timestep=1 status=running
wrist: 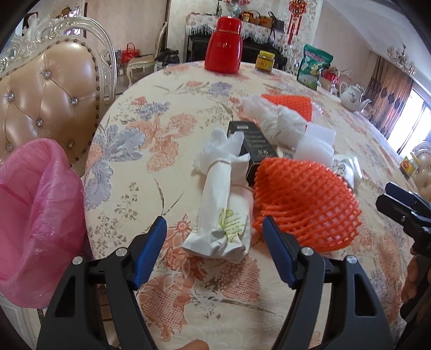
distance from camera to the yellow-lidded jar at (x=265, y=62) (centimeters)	62.7
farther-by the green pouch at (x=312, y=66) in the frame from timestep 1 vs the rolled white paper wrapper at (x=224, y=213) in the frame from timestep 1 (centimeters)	48.2
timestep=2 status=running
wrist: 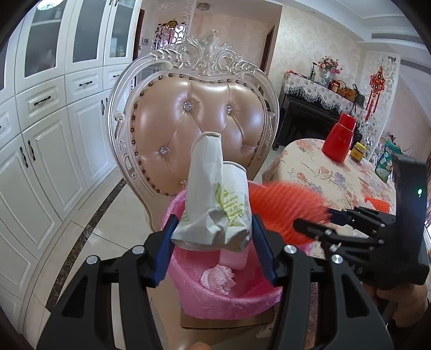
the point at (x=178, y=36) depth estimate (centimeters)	221.7
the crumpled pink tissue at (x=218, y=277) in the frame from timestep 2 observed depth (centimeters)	32.2
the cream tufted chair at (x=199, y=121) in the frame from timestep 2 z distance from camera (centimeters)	41.7
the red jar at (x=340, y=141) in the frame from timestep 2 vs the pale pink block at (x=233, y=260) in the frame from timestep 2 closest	pale pink block
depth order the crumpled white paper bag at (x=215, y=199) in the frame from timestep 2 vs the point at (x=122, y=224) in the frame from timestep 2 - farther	point at (x=122, y=224) in the frame from timestep 2
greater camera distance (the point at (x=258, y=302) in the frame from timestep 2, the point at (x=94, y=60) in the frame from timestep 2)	point at (x=94, y=60) in the frame from timestep 2
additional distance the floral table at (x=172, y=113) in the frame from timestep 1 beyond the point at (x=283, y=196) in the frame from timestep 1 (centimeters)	14.4
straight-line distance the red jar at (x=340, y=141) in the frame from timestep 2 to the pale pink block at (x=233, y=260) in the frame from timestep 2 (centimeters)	68.8
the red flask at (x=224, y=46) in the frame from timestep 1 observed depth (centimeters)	45.0
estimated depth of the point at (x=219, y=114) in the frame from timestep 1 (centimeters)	30.6
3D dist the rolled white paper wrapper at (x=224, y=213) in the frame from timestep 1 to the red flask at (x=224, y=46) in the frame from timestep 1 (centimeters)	59.1
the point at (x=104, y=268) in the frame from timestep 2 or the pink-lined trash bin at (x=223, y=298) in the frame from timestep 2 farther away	pink-lined trash bin at (x=223, y=298) in the frame from timestep 2
